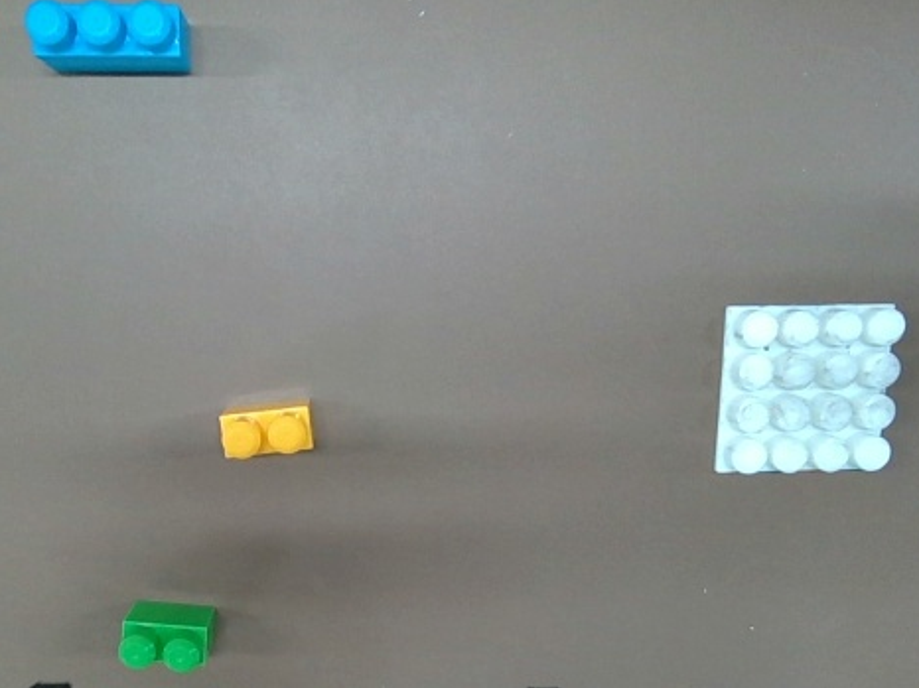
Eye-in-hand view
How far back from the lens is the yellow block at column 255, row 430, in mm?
Roughly 530 mm from the viewpoint.

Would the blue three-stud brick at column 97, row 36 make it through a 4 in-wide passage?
Yes.

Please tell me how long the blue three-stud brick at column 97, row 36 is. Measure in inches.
3.9 in or so.

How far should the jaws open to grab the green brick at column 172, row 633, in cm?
Approximately 6.4 cm.

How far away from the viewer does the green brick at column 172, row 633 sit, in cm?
The depth is 56.0 cm.

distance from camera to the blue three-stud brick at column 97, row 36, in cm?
The camera is 47.4 cm from the blue three-stud brick at column 97, row 36.

